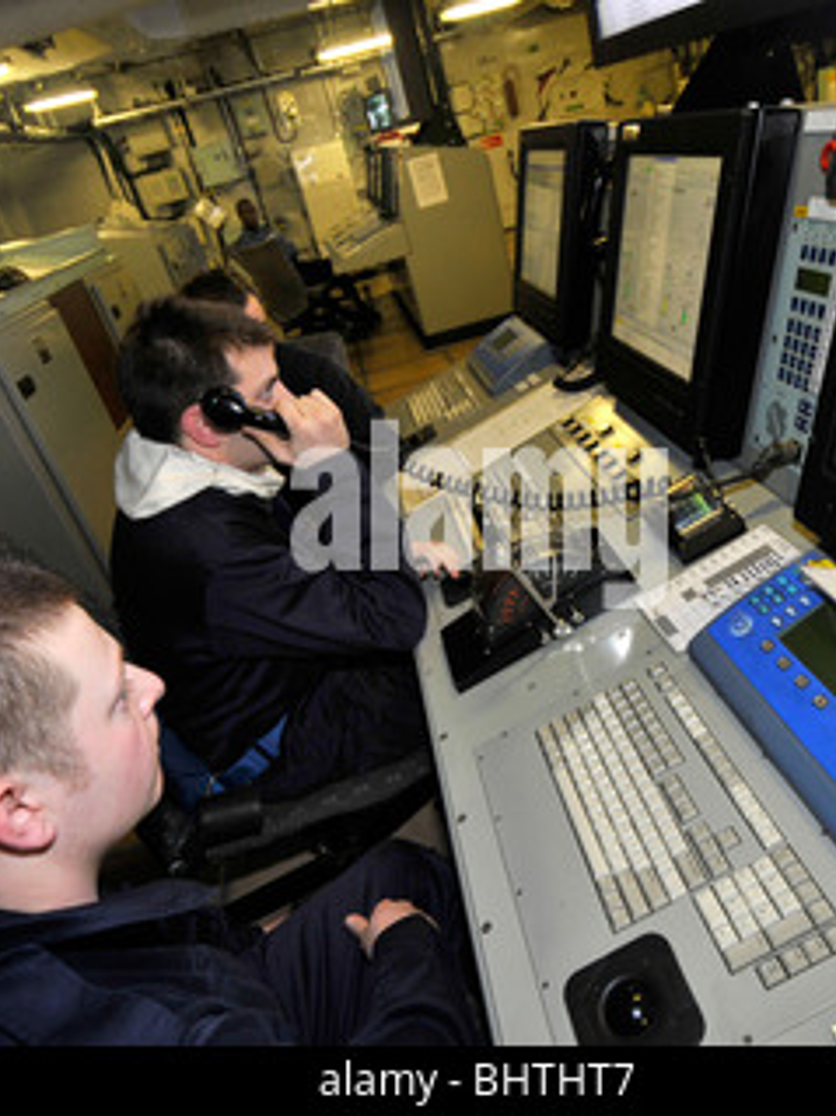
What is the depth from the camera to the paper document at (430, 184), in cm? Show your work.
Opposite edges: (420, 155), (434, 207)
Actual size across the line of sight ~ 35.6 cm
Size in pixels = sqrt((434 - 420)**2 + (207 - 155)**2) = 54 px
Focal length ~ 670 px
Depth = focal length * actual size / size in pixels = 670 * 35.6 / 54 = 441.7 cm
